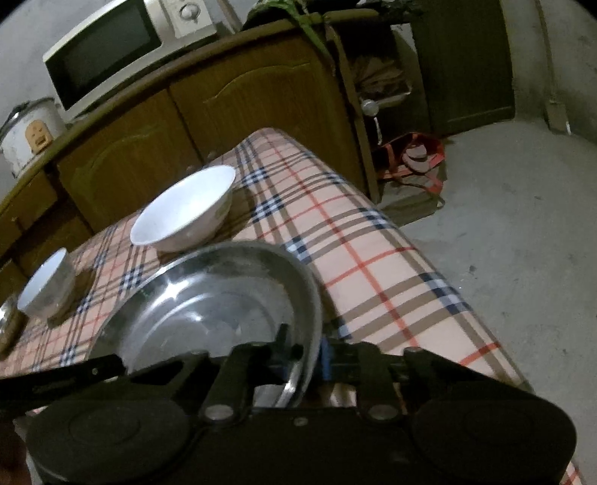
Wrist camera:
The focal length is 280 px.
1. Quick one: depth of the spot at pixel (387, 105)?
27.6 in
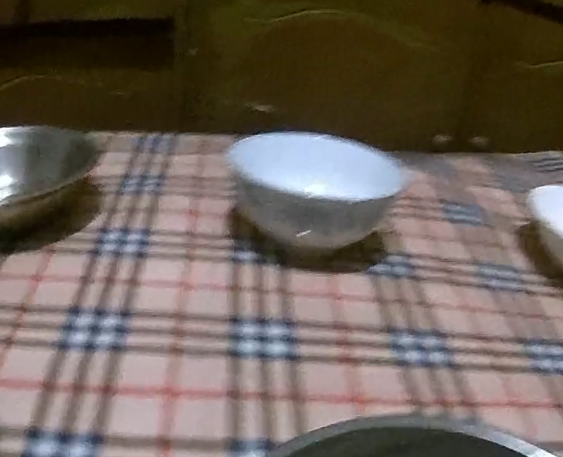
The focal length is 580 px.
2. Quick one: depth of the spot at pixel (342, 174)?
17.5 in
